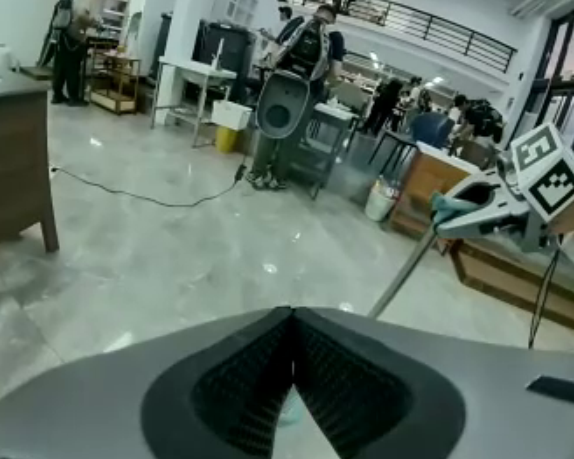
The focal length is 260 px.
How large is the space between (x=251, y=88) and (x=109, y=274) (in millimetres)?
2716

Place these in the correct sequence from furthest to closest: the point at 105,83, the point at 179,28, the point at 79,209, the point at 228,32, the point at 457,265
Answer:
the point at 105,83 → the point at 228,32 → the point at 179,28 → the point at 457,265 → the point at 79,209

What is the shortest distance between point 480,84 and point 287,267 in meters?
7.016

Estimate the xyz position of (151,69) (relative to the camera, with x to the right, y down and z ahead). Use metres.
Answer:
(-1.869, -2.111, 2.927)

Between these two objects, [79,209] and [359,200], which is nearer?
[79,209]

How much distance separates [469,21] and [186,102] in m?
6.822

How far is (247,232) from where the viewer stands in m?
1.657

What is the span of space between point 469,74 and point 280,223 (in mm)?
6608

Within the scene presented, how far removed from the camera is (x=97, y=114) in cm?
246.8

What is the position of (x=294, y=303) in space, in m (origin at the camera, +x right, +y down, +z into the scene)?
(0.038, 0.365, 1.299)

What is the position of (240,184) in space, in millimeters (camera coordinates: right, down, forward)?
(-387, -366, 2153)

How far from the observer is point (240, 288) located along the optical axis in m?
1.274

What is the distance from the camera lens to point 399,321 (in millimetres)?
1378

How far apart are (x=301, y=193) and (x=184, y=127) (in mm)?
1745

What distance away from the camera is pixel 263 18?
4.477 meters

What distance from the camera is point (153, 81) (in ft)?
9.765

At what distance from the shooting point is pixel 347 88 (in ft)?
9.491

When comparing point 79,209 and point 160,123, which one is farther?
point 160,123

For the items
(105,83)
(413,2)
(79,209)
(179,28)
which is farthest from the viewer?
(413,2)

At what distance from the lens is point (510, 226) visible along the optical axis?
284 millimetres

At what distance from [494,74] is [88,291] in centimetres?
798.6

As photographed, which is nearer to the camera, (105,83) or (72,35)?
(72,35)

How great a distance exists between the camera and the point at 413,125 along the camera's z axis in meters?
2.656
